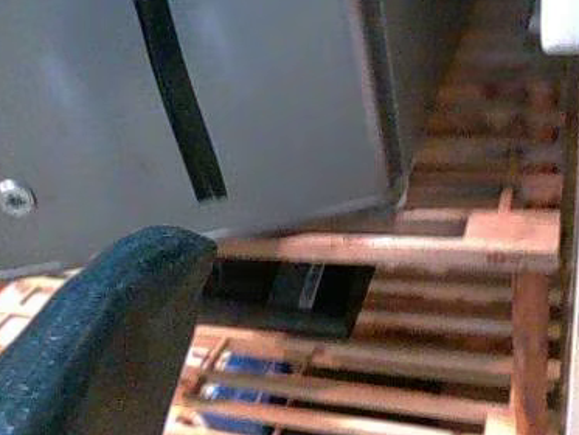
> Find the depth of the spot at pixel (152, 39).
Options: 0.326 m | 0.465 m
0.326 m
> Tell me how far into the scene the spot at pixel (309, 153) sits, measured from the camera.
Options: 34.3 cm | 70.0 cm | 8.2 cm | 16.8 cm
34.3 cm
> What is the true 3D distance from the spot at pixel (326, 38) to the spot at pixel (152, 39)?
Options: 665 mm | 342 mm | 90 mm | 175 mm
90 mm
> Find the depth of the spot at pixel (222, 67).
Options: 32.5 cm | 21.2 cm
32.5 cm
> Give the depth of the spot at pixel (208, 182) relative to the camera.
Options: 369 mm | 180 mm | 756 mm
369 mm
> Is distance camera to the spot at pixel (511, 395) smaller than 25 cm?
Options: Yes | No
No
